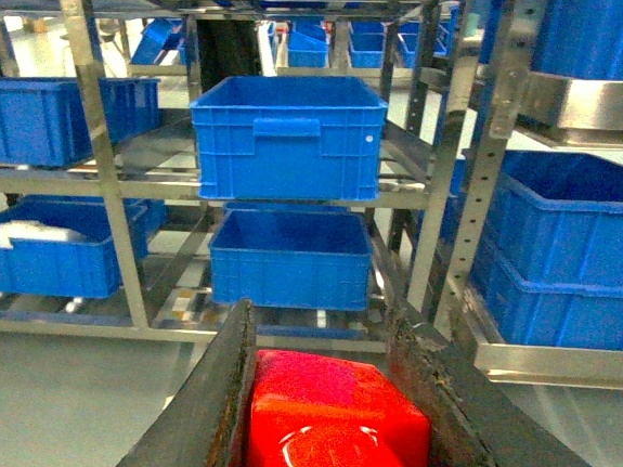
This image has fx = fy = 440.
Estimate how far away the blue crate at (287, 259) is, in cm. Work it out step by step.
Physical size ≈ 40.6 cm
Edges: (211, 256), (370, 263)
Apparent size = √((370 − 211)² + (263 − 256)²) = 159 px
Depth = focal length × physical size / apparent size = 440 × 40.6 / 159 = 112.4 cm
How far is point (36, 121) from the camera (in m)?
0.889
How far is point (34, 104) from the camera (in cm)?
87.6
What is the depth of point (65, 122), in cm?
92.0
